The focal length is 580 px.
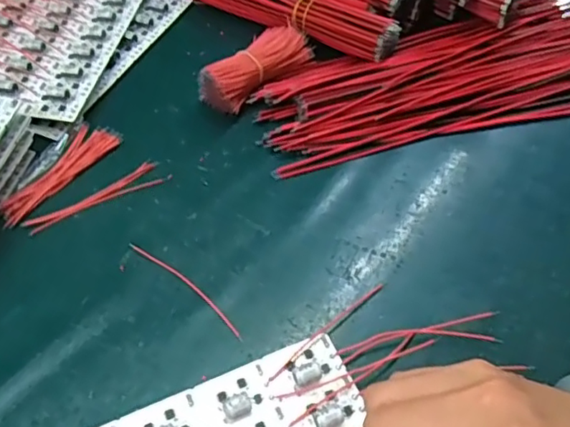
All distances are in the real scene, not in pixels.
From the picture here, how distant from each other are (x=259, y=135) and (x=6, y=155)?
17.3 cm

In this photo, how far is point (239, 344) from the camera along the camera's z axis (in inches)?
12.76

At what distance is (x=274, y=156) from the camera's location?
1.359ft

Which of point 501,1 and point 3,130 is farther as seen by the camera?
point 501,1

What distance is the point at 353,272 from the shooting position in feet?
1.172

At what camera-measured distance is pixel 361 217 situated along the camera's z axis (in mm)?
385

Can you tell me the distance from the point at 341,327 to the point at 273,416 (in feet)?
0.213

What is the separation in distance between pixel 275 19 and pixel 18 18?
0.711 ft

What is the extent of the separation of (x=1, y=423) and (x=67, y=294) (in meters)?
0.078

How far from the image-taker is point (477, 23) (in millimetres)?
491

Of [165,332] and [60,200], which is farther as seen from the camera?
[60,200]

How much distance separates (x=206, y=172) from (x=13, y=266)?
13.8 centimetres

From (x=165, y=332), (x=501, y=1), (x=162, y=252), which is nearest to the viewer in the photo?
(x=165, y=332)

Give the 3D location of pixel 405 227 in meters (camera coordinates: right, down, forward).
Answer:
(0.079, 0.009, 0.378)

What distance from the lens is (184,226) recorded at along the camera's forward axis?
378 millimetres

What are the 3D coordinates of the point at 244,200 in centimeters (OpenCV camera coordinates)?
(-2.7, -0.9, 39.2)

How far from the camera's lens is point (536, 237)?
1.228 ft

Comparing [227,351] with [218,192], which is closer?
[227,351]

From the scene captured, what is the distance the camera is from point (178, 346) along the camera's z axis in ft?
1.062

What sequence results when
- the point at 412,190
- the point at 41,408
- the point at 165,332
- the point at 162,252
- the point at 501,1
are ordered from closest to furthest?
1. the point at 41,408
2. the point at 165,332
3. the point at 162,252
4. the point at 412,190
5. the point at 501,1

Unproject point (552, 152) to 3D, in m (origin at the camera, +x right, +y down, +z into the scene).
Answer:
(0.195, -0.044, 0.421)

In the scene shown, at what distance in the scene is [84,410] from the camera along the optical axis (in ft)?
0.982

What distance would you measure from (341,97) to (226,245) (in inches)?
5.91
